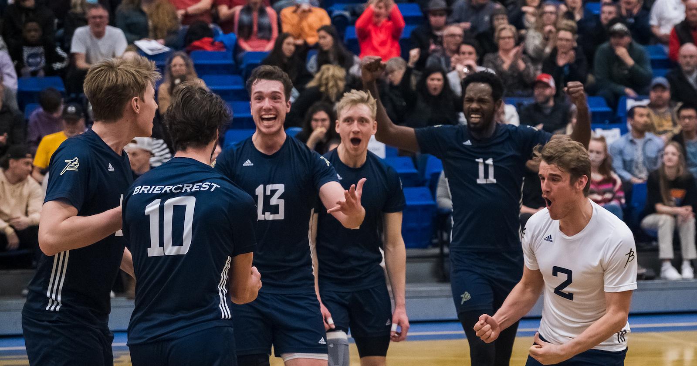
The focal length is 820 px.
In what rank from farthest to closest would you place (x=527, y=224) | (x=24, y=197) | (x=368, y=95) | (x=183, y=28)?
1. (x=183, y=28)
2. (x=24, y=197)
3. (x=368, y=95)
4. (x=527, y=224)

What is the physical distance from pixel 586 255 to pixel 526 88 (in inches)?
313

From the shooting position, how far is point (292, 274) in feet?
15.8

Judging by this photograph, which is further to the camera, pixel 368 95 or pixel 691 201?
pixel 691 201

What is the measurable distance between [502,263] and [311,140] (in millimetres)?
3931

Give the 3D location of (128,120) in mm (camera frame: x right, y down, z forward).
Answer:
(-1012, -285, 3768)

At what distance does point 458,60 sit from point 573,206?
7499 mm

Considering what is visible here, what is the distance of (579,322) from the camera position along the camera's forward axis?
14.0 ft

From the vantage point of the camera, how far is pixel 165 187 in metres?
3.30

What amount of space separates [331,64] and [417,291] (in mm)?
3672

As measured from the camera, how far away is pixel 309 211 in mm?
4887

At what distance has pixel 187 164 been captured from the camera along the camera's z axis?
11.1 feet

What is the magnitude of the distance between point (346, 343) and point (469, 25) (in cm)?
858

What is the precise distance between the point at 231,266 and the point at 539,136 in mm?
3055

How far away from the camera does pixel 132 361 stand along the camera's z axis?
3391 mm

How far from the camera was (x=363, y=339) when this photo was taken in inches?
211

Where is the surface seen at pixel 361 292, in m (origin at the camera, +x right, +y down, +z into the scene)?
(0.09, 0.71, 5.35)

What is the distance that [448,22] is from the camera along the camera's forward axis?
518 inches

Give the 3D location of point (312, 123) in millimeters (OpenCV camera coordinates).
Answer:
(-407, -681, 9398)

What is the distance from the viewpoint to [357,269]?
5383mm

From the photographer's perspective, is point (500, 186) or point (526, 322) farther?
point (526, 322)

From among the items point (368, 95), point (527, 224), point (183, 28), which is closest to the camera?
point (527, 224)

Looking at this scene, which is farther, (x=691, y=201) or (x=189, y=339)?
(x=691, y=201)
